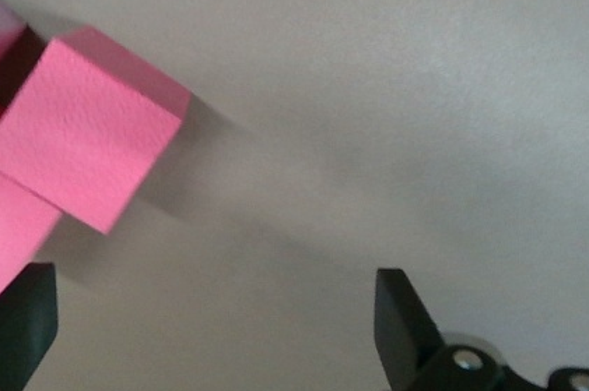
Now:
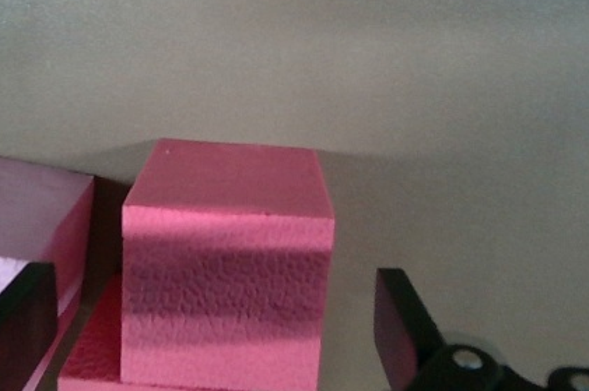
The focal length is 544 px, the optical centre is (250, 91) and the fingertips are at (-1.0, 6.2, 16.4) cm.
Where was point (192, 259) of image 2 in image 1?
[77, 98]
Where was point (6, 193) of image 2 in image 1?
out of view
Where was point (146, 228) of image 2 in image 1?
[59, 61]
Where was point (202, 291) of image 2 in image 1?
[71, 122]
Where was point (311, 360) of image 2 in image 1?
[114, 208]
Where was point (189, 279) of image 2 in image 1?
[67, 111]
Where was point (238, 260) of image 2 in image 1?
[106, 114]
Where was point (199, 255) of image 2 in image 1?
[83, 98]
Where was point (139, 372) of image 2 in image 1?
out of view
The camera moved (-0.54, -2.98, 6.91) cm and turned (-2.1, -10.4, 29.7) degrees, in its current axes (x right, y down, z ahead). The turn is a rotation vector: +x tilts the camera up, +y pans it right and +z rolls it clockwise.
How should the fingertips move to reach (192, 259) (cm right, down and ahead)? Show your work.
Same point in image 1: (77, 98)
Lens distortion: small
Without the rotation = (77, 98) rotated by (2.1, 10.4, -29.7) degrees = (197, 136)
Disparity in y = 136 - 259 = -123 px
Pixels from centre = 136 - 91 = 45 px
Depth = (focal length × move down - pixels from centre × move ahead) / disparity = (544 × (-2.98) - 45 × 6.91) / (-123) = (-1621.12 - 310.95) / (-123) = -1932.07 / (-123) = 15.7 cm
Right of the camera = (x - centre x) × depth / focal length = (192 - 250) × 15.7 / 544 = -1.7 cm
Down from the camera = (y - centre y) × depth / focal length = (259 - 91) × 15.7 / 544 = 4.8 cm
Offset = (right, down, depth) - fingertips = (-1.7, 4.8, 15.7) - (-1.0, 6.2, 16.4) = (-0.7, -1.4, -0.7) cm
Would closing now pinch that exact spot? maybe
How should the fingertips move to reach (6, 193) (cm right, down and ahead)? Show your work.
Same point in image 1: out of view, so can't triangulate
Depth by eye ≈ 18.8 cm
Right of the camera = (x - centre x) × depth / focal length = (6 - 250) × 18.8 / 544 = -8.4 cm
Down from the camera = (y - centre y) × depth / focal length = (193 - 91) × 18.8 / 544 = 3.5 cm
Offset = (right, down, depth) - fingertips = (-8.4, 3.5, 18.8) - (-1.0, 6.2, 16.4) = (-7.4, -2.7, 2.4) cm
Would closing now pinch that exact spot? no
